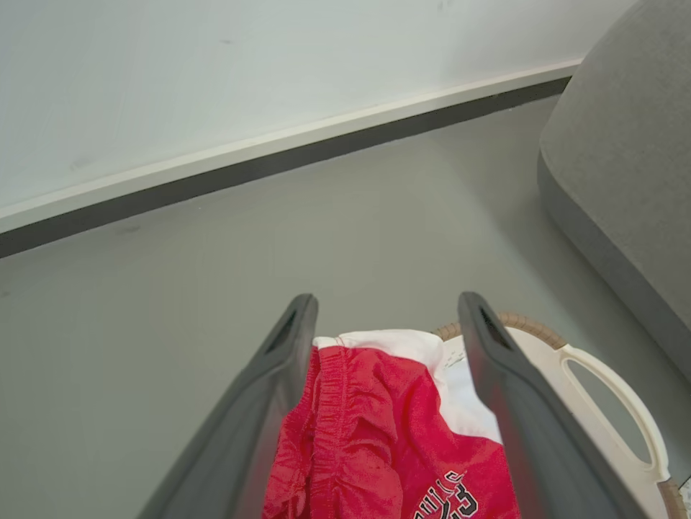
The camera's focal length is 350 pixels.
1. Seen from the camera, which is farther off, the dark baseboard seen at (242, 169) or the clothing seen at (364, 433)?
dark baseboard
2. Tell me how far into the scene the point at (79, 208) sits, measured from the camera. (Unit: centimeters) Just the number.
47.4
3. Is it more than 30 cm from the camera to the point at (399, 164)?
yes
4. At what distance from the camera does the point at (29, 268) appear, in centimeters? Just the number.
48.5
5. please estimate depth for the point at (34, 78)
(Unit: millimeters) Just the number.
357
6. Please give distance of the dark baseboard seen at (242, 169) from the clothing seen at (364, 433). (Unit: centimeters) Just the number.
42.8
